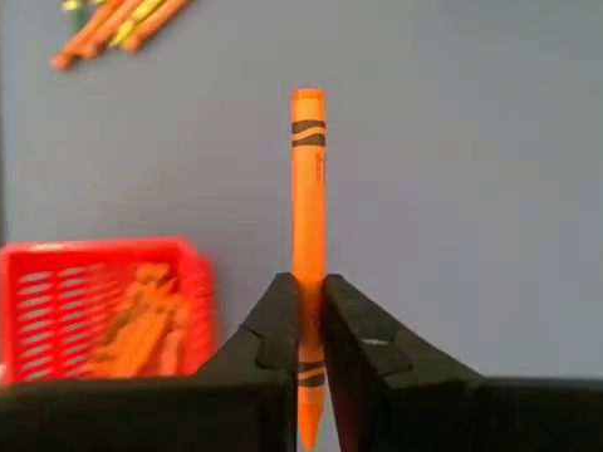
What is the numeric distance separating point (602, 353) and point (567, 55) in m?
0.147

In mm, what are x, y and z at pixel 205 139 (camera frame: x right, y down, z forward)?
(-58, -52, 242)

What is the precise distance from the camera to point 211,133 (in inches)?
9.50

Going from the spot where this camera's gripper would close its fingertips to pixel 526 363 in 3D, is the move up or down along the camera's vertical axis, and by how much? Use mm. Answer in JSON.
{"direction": "down", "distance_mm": 52}

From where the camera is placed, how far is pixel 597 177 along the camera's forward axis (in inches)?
8.11

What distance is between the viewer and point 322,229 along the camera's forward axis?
0.098 meters

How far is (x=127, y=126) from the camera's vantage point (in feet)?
0.825

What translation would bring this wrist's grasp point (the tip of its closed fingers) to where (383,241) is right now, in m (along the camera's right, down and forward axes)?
(0.041, -0.009, 0.116)

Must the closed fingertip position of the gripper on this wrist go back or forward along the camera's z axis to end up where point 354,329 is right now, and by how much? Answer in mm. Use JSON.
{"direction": "back", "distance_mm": 37}

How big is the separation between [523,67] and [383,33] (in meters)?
0.072

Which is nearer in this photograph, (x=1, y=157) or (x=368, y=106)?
(x=368, y=106)

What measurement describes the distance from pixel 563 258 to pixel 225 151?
188 mm

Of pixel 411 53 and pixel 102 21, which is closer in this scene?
pixel 411 53

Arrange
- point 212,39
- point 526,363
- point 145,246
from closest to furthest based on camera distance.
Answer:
point 145,246 < point 526,363 < point 212,39

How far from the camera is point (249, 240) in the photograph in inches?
9.42

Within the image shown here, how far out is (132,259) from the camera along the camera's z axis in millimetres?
228

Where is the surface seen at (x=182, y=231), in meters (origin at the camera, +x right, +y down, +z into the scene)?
(-0.073, 0.003, 0.247)

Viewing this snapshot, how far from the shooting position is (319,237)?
0.097 meters

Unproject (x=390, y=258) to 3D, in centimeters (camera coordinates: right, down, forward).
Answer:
(4.8, 1.7, 22.5)

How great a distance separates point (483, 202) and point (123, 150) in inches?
8.38

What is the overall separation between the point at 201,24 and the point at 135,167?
96mm

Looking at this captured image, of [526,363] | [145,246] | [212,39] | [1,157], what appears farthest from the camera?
[1,157]

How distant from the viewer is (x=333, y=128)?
0.228m

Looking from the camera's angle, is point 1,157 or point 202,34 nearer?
point 202,34

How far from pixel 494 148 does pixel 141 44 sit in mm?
214

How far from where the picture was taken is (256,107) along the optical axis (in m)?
0.236

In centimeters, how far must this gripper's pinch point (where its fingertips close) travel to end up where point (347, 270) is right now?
12.2
